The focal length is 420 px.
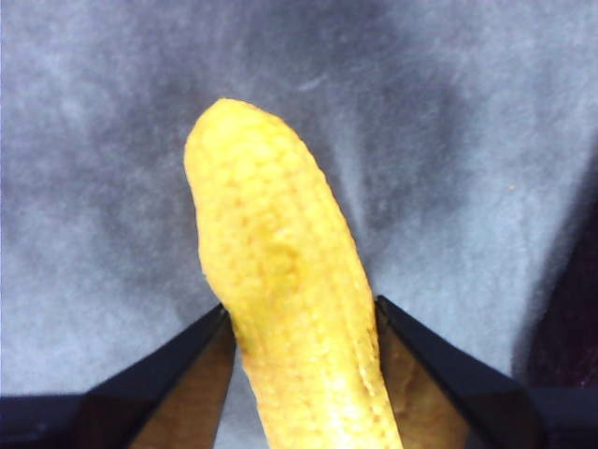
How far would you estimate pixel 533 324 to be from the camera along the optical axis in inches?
6.50

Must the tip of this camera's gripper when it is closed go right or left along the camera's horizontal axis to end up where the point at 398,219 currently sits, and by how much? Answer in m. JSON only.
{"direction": "right", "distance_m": 0.033}

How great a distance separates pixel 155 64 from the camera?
133mm

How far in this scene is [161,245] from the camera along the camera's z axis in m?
0.147

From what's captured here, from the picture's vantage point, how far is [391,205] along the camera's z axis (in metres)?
0.149

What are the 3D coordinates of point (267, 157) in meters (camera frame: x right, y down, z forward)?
(-0.010, -0.018, 0.111)

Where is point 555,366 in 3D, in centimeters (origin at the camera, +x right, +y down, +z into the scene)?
(5.1, 2.9, 8.8)

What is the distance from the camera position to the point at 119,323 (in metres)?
0.152

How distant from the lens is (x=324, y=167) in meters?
0.144

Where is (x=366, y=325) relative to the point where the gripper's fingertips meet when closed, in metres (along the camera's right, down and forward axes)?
(0.017, 0.002, -0.012)

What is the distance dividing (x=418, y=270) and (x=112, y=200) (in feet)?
0.359

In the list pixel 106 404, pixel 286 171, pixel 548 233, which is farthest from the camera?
pixel 548 233

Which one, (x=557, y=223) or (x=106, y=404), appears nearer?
(x=106, y=404)

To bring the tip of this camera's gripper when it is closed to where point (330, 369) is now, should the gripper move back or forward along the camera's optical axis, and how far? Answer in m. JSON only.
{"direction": "back", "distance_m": 0.018}

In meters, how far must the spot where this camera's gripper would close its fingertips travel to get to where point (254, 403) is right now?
0.057

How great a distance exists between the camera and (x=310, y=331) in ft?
0.373

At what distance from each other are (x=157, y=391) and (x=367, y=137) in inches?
3.88

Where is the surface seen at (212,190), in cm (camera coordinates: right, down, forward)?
(-2.5, -0.9, 11.3)

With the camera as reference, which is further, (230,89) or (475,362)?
(230,89)

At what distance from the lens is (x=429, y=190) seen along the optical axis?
149 millimetres

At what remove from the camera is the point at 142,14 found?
12.9 cm

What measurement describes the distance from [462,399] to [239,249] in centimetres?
6.3

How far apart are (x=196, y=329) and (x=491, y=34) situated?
0.129 m

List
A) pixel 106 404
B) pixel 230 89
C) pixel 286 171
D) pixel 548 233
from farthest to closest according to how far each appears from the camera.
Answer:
1. pixel 548 233
2. pixel 230 89
3. pixel 286 171
4. pixel 106 404

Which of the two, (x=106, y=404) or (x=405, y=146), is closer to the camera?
(x=106, y=404)

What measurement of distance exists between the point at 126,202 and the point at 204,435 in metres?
0.077
